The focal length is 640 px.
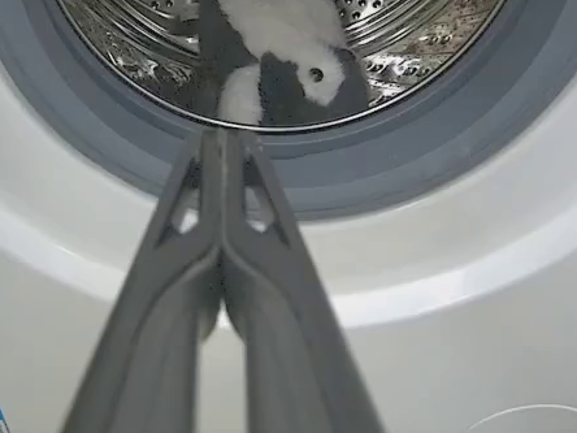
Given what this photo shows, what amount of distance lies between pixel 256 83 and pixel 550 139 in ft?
0.915

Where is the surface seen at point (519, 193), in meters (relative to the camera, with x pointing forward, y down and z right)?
(0.415, -0.015, 0.144)

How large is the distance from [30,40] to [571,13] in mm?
293

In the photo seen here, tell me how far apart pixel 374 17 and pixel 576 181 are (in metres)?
0.406

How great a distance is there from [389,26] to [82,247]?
0.482m

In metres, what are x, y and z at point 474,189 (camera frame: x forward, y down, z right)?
(0.412, -0.018, 0.116)

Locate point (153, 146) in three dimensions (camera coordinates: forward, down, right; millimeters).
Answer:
(401, -44, -88)

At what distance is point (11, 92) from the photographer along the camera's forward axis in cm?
35.3

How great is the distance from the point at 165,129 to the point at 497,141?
8.69 inches

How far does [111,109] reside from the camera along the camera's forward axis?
1.301 ft

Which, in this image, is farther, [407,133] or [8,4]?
[407,133]

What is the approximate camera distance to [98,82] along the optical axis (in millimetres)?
409

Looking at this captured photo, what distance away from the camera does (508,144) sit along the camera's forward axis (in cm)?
39.3

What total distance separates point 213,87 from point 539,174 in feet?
1.021

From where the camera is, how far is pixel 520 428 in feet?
1.795

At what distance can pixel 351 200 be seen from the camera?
409 millimetres

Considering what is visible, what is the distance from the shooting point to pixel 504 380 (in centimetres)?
50.3

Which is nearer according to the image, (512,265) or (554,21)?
(554,21)

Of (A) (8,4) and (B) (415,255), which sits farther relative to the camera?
(B) (415,255)

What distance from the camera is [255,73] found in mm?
585

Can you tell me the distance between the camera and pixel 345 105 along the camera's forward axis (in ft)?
1.839
